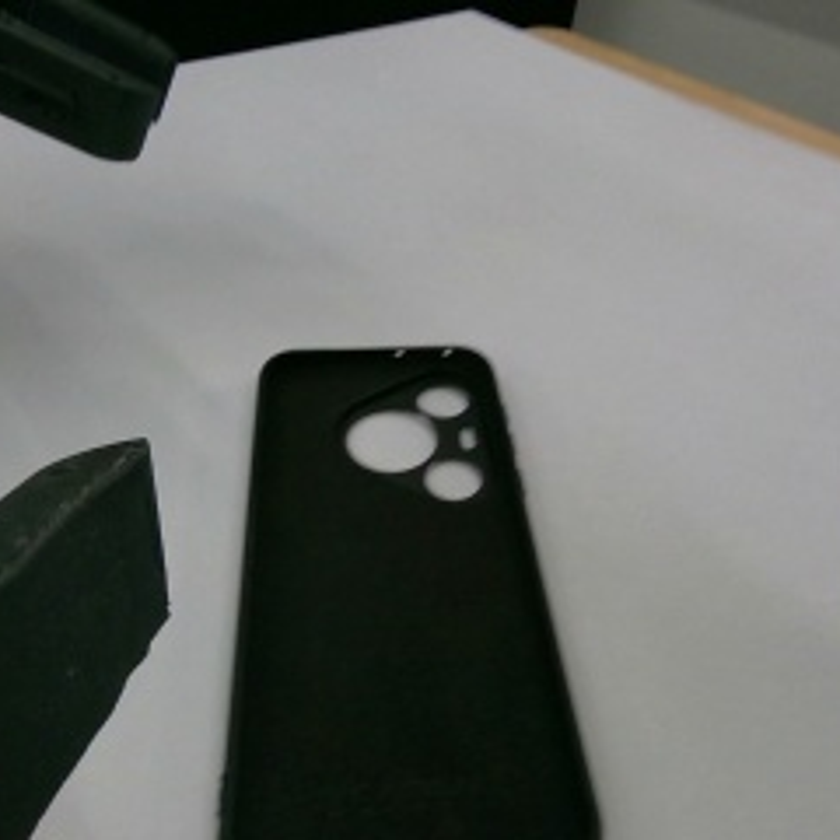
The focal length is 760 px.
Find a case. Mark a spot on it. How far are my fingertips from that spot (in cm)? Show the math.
Where the fingertips would meet: at (502, 463), depth ~ 11.2 cm
Case: at (383, 645), depth ~ 19.1 cm
Forward = object depth - fingertip depth = 19.1 - 11.2 = 7.9 cm
Right of the fingertips ~ -2.4 cm
Down from the fingertips ~ 5.0 cm
Distance = sqrt(forward**2 + right**2 + down**2) = sqrt(7.9**2 + (-2.4)**2 + 5.0**2) = 9.7 cm
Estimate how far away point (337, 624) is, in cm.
19.4
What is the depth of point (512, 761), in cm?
17.2
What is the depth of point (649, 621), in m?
0.20
